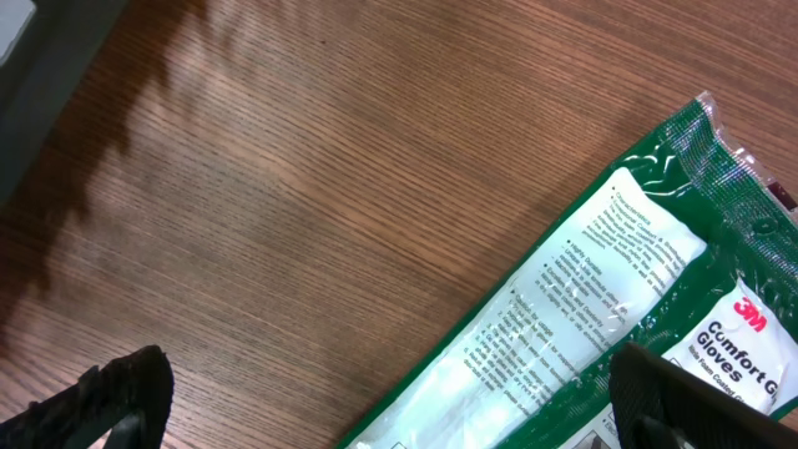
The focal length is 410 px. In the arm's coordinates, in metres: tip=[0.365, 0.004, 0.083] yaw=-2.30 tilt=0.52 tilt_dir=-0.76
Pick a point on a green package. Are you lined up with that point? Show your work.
Green package: at (661, 268)
Spot straight below the gripper: (393, 310)
Error right in the picture ≈ 0.118 m
Error up in the picture ≈ 0.021 m
Picture right, in the arm's axes = (cos(yaw), sin(yaw)) = (cos(-2.30), sin(-2.30)) = (-0.666, -0.746)
Picture up, in the arm's axes = (-sin(yaw), cos(yaw)) = (0.746, -0.666)
Move = error right · picture right + error up · picture up = 0.118 · (-0.666, -0.746) + 0.021 · (0.746, -0.666) = (-0.063, -0.102) m
Target = tip + move = (0.365, 0.004) + (-0.063, -0.102) = (0.302, -0.098) m
Length of the move = √((-0.063)² + (-0.102)²) = 0.120 m
Lined up (within 0.02 m)? 0.120 ≥ 0.02, so no
